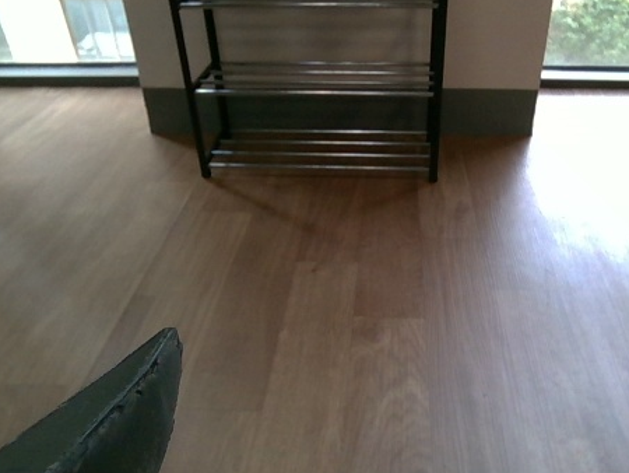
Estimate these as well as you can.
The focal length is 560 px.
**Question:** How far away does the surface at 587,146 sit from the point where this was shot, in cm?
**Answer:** 129.5

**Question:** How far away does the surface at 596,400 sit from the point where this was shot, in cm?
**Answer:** 69.2

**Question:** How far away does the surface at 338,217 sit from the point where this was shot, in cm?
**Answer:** 108.9

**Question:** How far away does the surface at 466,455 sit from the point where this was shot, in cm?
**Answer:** 65.1

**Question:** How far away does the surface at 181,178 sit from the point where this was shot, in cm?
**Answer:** 126.6

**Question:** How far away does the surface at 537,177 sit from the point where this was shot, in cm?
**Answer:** 117.9

